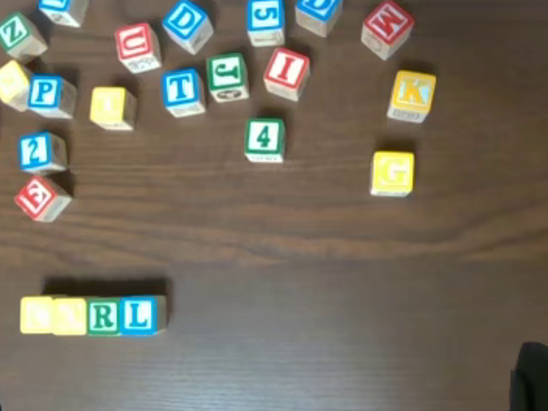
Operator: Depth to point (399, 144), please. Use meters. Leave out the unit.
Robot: 0.433
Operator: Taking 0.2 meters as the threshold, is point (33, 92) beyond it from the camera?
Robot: Yes.
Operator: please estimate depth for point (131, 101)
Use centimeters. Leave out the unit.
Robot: 44.8
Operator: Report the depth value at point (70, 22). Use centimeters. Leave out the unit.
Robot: 46.9
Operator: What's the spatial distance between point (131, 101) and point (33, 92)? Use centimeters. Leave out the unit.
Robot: 8.8
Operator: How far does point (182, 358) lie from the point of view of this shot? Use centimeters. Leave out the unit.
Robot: 42.8
